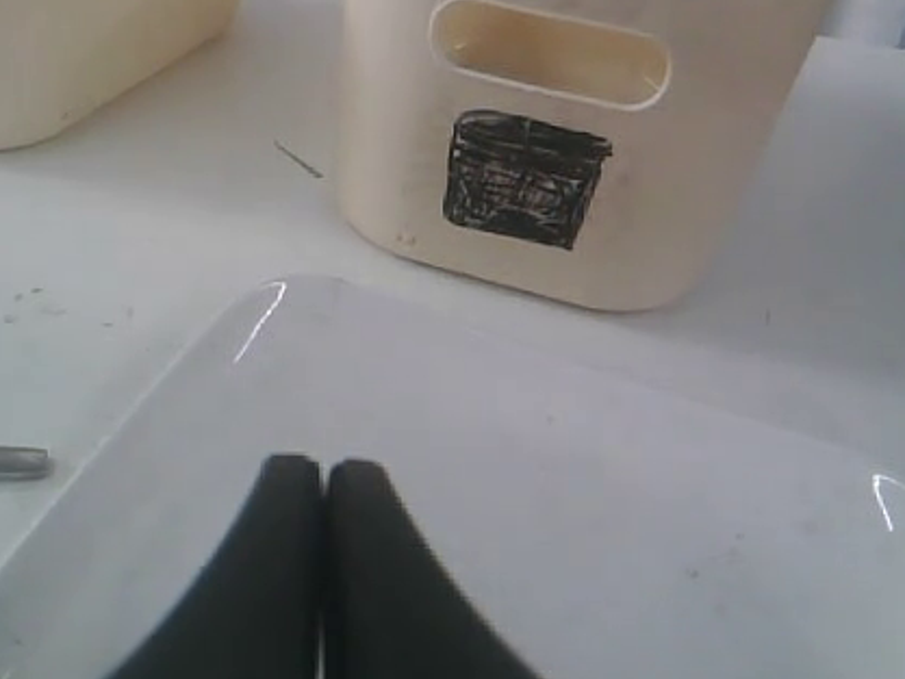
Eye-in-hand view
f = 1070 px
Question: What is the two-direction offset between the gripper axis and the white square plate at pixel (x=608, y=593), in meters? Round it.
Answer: right 0.09, down 0.13

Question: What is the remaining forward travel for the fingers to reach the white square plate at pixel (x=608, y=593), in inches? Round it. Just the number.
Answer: 6

